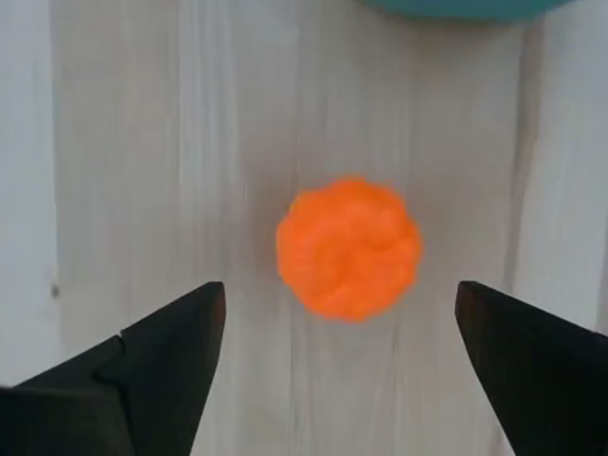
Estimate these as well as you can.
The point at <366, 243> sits 14 centimetres from the camera.
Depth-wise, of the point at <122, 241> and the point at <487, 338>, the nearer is the point at <487, 338>.
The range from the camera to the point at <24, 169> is 16 centimetres.
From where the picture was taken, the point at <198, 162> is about 16 centimetres away.
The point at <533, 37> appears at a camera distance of 17 centimetres.
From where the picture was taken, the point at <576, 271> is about 18 centimetres away.
